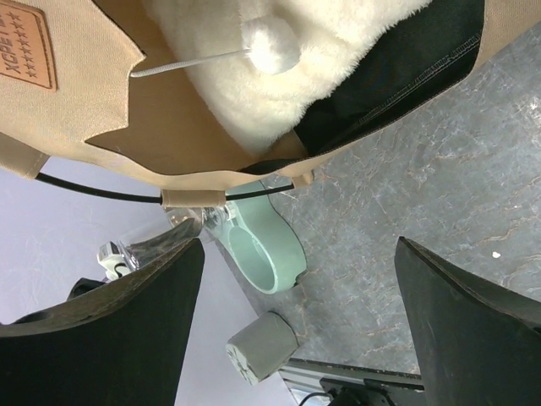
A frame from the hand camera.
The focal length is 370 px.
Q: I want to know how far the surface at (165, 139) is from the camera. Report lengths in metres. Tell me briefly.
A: The surface at (165, 139) appears at a camera distance of 0.350 m.
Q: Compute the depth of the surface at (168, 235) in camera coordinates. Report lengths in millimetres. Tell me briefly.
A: Along the camera's viewing axis, the surface at (168, 235) is 669 mm out.
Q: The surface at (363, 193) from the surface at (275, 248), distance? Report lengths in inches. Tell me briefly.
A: The surface at (363, 193) and the surface at (275, 248) sit about 8.0 in from each other.
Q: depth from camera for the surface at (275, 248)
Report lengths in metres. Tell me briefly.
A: The surface at (275, 248) sits 0.575 m from the camera.
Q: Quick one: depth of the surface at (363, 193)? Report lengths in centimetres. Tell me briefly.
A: Along the camera's viewing axis, the surface at (363, 193) is 41.6 cm out.
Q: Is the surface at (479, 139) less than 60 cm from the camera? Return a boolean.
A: true
